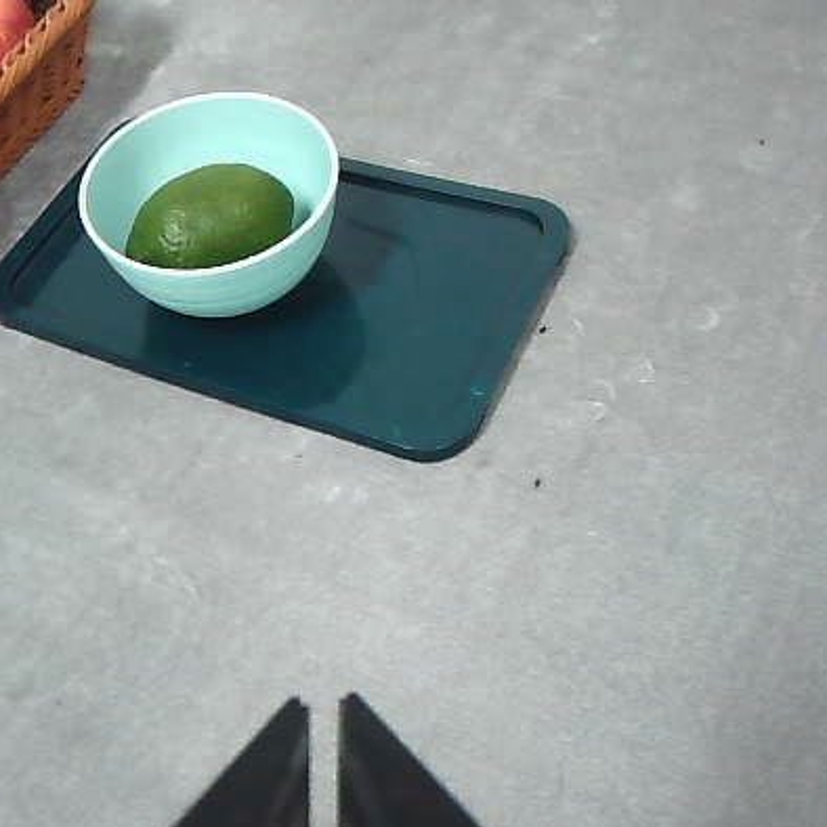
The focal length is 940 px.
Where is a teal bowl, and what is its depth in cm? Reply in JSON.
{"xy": [240, 265], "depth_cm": 40.1}
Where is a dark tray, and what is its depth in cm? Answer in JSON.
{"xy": [439, 313], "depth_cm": 44.8}
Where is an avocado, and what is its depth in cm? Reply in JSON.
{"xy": [213, 217], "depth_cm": 42.7}
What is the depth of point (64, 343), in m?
0.471
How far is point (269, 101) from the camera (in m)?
0.445
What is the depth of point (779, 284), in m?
0.437
